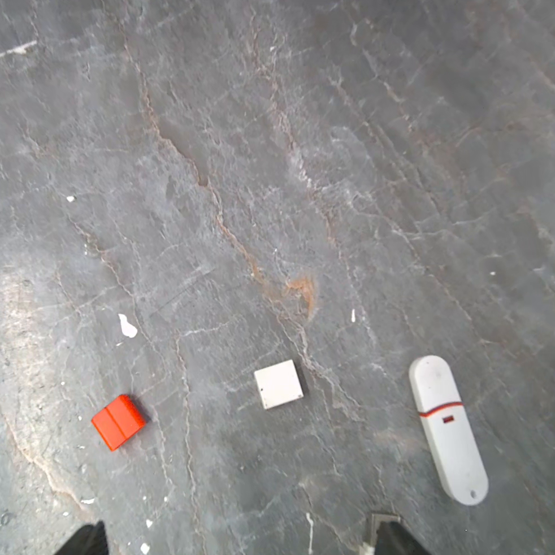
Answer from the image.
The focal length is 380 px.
1. Compute the depth of the red cap @ (x=118, y=422) in camera coordinates. Answer in a sentence.
The red cap @ (x=118, y=422) is at a depth of 0.160 m.
2. Compute the depth of the red-striped drive @ (x=448, y=430) in camera coordinates. Answer in a sentence.
The red-striped drive @ (x=448, y=430) is at a depth of 0.164 m.
3. Compute the depth of the white cap @ (x=279, y=385) in camera coordinates. Answer in a sentence.
The white cap @ (x=279, y=385) is at a depth of 0.165 m.
4. will need to grip the red-striped drive @ (x=448, y=430), how wide is it
Answer in a sentence.
From the image, the width of the red-striped drive @ (x=448, y=430) is estimated at 0.020 m.
5. Could you tell me how far apart the red-striped drive @ (x=448, y=430) and the red cap @ (x=118, y=422) really are? Answer in a sentence.
The red-striped drive @ (x=448, y=430) and the red cap @ (x=118, y=422) are 0.142 m apart.
